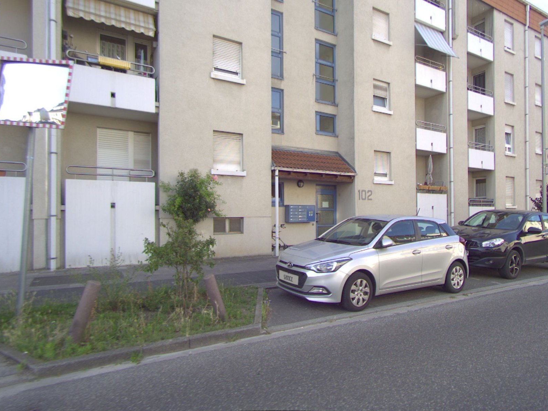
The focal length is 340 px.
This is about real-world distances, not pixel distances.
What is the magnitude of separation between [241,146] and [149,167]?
2.85 metres

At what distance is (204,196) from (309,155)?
186 inches

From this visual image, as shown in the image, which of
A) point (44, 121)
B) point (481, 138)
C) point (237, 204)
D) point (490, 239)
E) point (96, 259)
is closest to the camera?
point (44, 121)

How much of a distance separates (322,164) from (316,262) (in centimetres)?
756

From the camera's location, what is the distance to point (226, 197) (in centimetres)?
1025

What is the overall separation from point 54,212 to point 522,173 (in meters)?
22.6

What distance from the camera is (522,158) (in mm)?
19237

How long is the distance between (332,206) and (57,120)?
1059 centimetres

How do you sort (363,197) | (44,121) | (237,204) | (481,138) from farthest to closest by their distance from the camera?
1. (481,138)
2. (363,197)
3. (237,204)
4. (44,121)

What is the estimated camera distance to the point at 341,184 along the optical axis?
43.8ft

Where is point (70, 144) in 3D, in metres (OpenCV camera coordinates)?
(-5.58, -1.60, 9.31)

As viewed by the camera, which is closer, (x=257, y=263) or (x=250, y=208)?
(x=257, y=263)

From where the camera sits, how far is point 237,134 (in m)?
10.6

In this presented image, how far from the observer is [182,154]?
9608 millimetres

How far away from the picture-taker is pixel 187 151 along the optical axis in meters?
9.66

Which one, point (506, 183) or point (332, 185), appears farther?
point (506, 183)

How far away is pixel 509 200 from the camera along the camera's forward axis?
61.6ft

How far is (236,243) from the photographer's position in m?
10.4

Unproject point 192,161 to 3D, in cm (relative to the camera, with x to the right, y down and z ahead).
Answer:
(-235, -123, 973)

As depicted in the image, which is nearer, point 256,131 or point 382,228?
point 382,228

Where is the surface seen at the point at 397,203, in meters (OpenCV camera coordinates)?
(5.17, -0.07, 14.03)

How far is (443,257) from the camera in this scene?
644cm

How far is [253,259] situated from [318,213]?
431 cm
